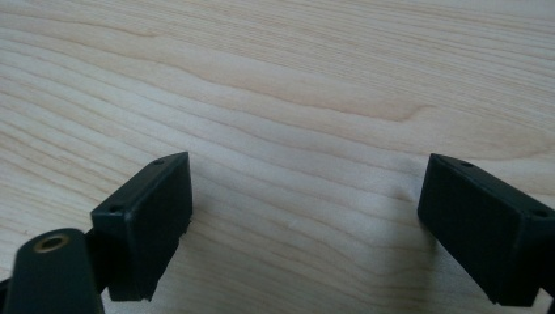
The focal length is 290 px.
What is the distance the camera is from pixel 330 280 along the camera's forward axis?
9.9cm

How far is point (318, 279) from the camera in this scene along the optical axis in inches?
3.91

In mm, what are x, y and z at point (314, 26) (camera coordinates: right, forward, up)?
(19, 146, 67)

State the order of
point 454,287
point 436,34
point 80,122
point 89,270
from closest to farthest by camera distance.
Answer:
point 89,270 → point 454,287 → point 80,122 → point 436,34

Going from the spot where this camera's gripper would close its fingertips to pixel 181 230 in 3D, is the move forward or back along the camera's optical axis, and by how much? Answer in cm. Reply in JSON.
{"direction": "back", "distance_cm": 2.6}

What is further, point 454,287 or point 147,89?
point 147,89

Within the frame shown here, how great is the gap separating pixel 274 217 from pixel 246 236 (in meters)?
0.012

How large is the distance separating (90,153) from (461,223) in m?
0.134

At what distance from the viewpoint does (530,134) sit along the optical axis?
119 millimetres

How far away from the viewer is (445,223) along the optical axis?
8.1 centimetres

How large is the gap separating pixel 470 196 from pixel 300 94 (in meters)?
0.076

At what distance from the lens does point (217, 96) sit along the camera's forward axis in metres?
0.126

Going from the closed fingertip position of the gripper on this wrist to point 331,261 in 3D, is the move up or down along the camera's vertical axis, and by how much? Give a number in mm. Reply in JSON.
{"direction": "down", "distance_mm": 31}

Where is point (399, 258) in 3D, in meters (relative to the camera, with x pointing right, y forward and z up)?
(0.044, 0.102, -0.037)

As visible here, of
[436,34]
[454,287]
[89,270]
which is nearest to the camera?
[89,270]

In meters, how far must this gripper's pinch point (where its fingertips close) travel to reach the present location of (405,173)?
0.042

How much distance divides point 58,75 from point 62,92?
11mm

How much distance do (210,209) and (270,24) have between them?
0.327ft

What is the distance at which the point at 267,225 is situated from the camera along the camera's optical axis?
0.346 feet

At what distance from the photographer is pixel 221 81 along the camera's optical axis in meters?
0.130

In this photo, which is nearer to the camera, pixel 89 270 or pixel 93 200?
pixel 89 270

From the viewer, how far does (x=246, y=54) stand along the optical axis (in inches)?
5.39

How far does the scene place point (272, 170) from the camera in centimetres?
11.3

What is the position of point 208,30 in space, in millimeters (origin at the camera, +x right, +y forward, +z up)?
(-35, 145, 65)

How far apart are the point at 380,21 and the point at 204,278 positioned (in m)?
0.146

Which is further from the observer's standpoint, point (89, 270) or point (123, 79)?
point (123, 79)

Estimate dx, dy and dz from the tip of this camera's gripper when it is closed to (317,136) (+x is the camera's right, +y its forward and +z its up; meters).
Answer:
(0.008, 0.004, 0.015)
